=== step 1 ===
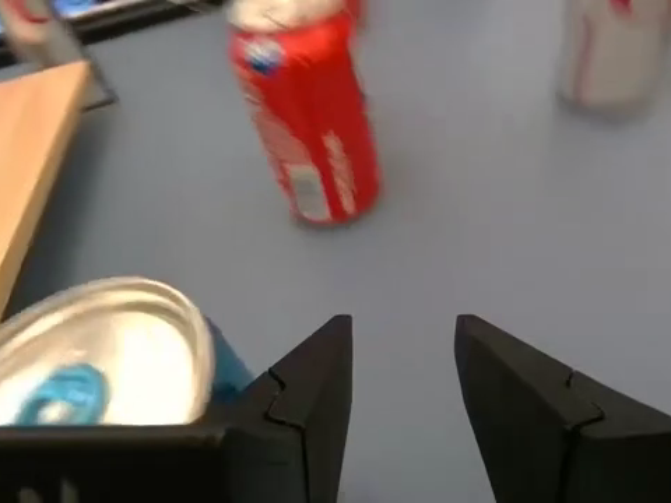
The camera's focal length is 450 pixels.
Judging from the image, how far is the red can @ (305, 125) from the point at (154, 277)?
0.139 meters
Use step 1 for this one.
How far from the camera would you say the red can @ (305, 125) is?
0.224 meters
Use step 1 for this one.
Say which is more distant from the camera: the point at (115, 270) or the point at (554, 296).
the point at (115, 270)
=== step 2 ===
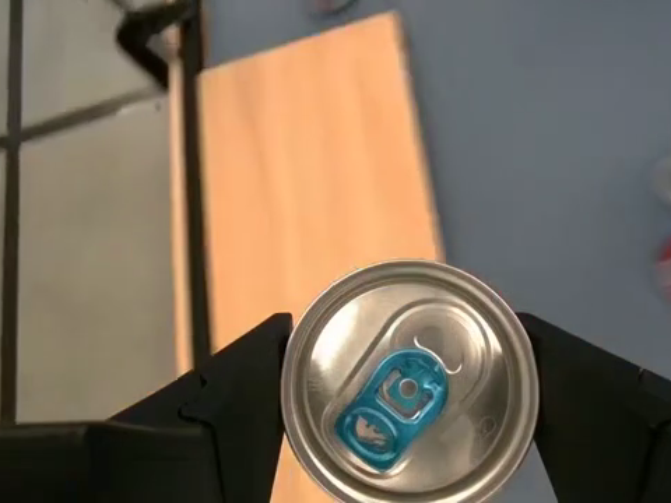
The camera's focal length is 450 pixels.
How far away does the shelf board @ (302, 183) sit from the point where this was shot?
0.377 meters
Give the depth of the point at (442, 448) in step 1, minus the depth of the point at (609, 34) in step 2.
-0.189 meters
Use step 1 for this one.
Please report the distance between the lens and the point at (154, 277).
0.286 meters
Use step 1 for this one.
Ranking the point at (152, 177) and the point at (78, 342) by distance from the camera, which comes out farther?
the point at (152, 177)
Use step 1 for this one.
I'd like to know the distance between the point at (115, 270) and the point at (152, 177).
0.097 meters
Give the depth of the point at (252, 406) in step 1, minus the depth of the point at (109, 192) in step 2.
-1.470 meters
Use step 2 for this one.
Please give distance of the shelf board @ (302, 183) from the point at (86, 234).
1.400 meters
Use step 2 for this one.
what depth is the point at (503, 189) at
0.371 meters
